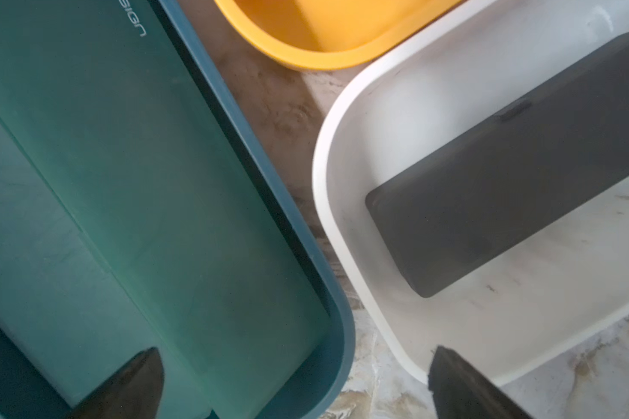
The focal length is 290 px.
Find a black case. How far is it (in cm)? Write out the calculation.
Pixel: (619, 109)
Opposite edges: (515, 101), (578, 205)
Size in pixels = sqrt((578 - 515)^2 + (205 - 101)^2) = 122 px
True size ≈ 7.3 cm
Distance = focal length * true size / size in pixels = 290 * 7.3 / 122 = 17.4 cm
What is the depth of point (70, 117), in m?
0.112
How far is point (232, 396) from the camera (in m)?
0.135
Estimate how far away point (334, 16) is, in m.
0.168
